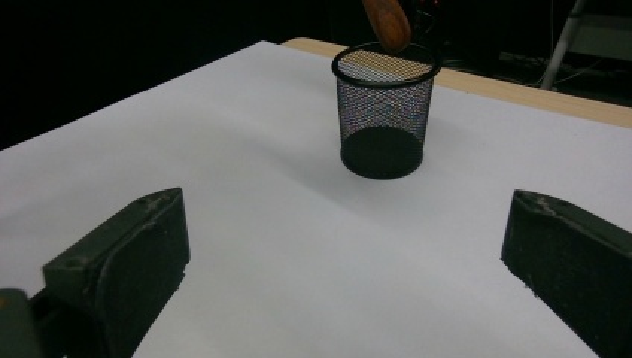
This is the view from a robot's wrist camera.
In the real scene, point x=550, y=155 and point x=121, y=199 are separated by 414mm, point to point.
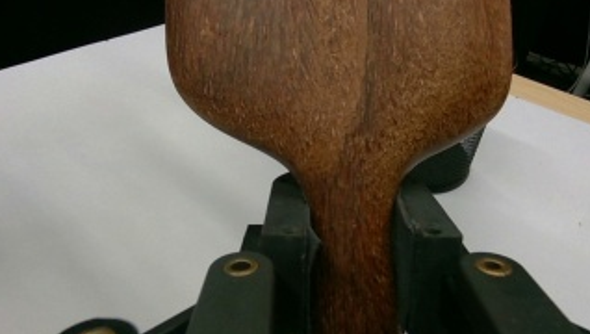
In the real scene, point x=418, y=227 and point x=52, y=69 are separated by 463mm, point to point.
